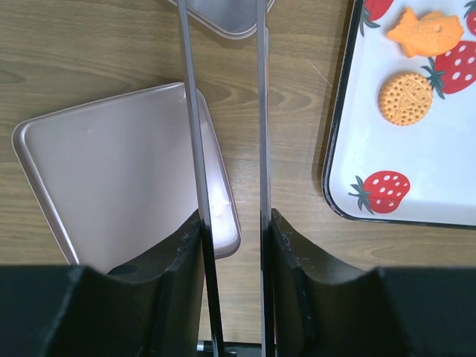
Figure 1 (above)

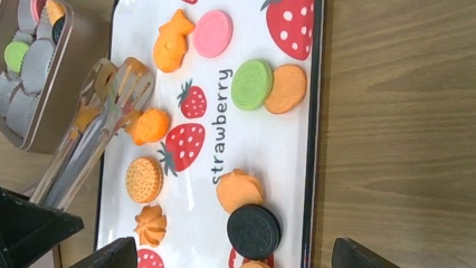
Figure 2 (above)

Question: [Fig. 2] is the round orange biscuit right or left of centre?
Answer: left

